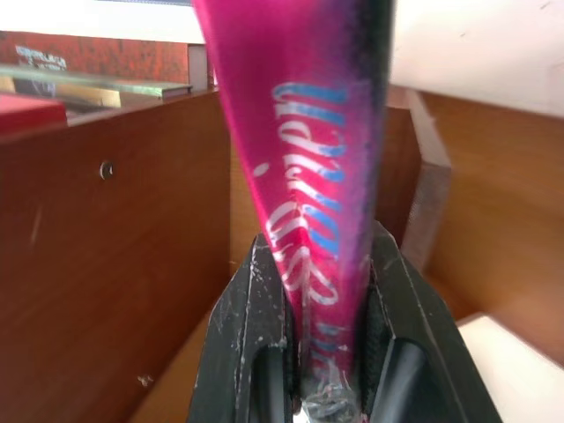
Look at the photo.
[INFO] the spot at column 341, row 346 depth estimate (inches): 2.5
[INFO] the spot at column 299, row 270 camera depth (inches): 2.4
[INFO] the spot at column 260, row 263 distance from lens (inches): 2.8
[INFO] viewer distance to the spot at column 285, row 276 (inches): 2.4
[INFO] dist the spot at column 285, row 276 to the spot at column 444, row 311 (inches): 1.2
